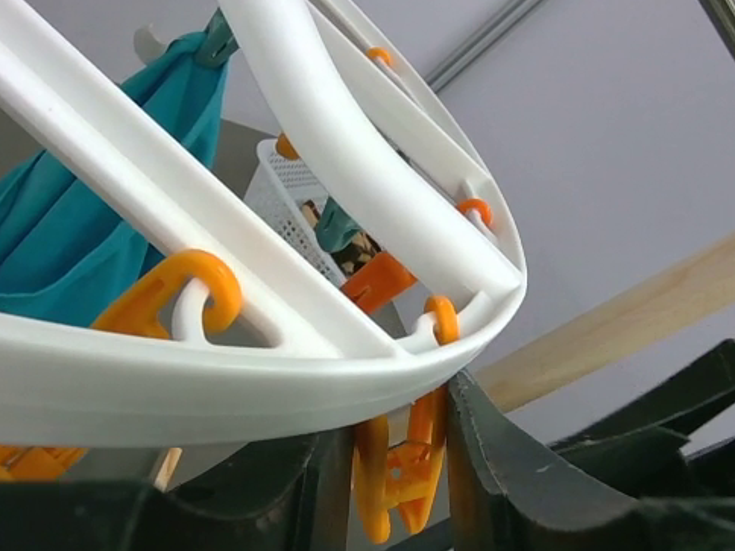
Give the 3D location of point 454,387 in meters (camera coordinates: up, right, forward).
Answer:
(-0.024, 0.019, 0.125)

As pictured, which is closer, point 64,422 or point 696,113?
point 64,422

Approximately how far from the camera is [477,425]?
0.334 feet

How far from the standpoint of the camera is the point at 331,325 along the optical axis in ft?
0.374

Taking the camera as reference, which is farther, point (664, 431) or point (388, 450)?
point (664, 431)

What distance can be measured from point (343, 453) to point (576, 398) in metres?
0.846

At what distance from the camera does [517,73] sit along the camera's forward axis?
3.223ft

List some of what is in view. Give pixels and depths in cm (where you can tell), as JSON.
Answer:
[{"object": "hanger", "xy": [207, 395]}, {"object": "orange clip", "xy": [401, 475], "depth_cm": 13.3}]

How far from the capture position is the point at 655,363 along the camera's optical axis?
815 millimetres

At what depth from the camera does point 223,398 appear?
0.089m

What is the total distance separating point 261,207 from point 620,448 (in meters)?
0.704

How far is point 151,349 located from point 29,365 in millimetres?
15

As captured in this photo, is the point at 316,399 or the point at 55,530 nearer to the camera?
the point at 55,530

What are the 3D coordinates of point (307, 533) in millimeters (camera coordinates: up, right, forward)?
(-33, -8, 75)

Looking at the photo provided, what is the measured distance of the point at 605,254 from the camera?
2.880 feet

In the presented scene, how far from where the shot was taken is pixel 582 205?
35.60 inches

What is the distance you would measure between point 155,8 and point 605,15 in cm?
64.4

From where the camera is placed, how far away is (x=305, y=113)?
0.142m
